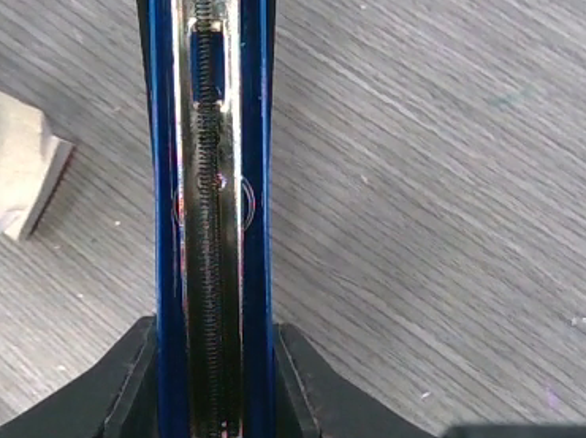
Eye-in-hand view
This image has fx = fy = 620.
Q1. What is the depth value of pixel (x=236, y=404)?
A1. around 4.8 inches

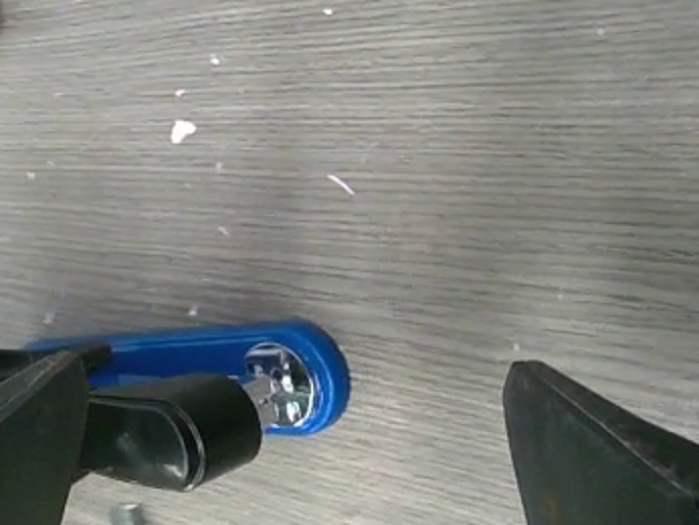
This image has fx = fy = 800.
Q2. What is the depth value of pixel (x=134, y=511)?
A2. around 12.1 inches

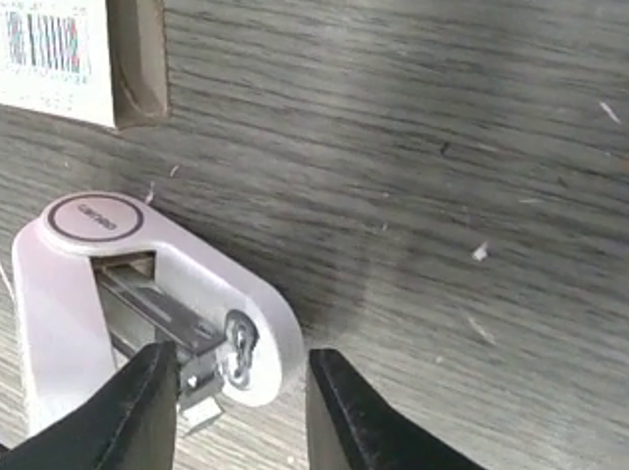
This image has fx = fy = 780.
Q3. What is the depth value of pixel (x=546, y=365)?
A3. around 5.7 inches

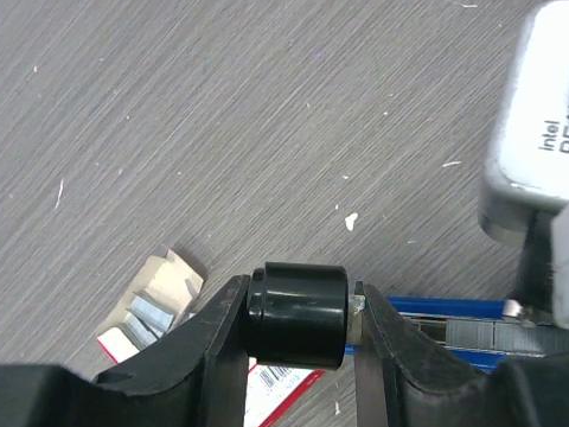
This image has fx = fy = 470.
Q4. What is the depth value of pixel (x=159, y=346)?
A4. around 3.6 inches

